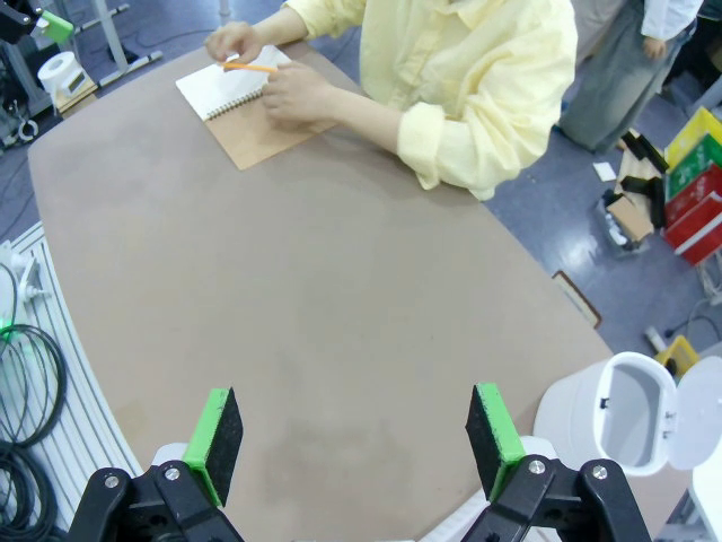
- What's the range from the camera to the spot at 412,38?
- 0.615 m
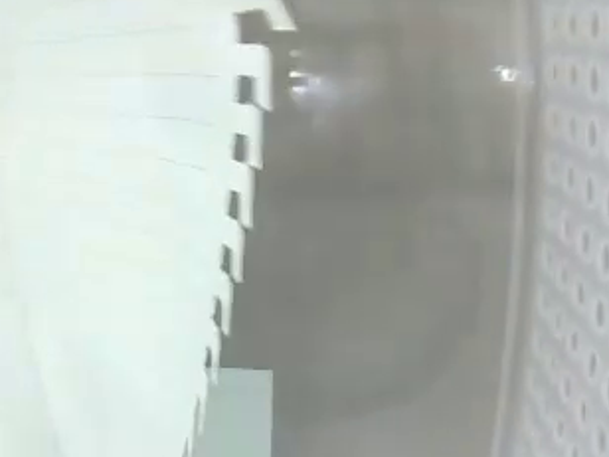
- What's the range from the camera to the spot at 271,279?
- 0.198 m
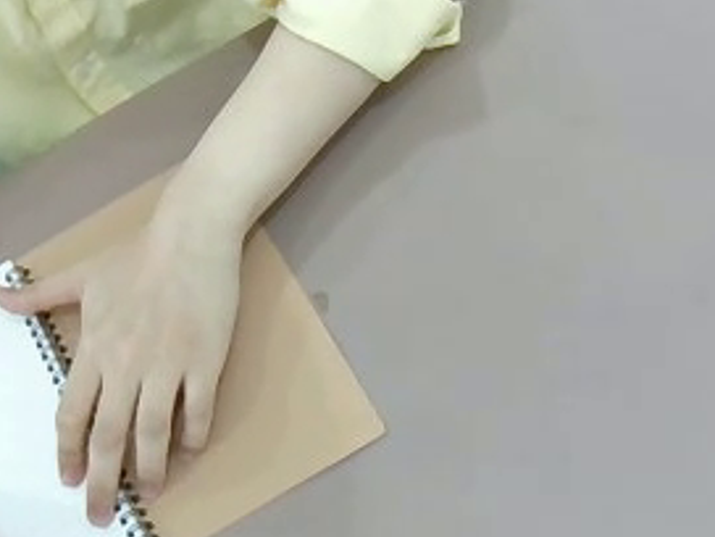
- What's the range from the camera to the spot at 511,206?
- 0.533 m
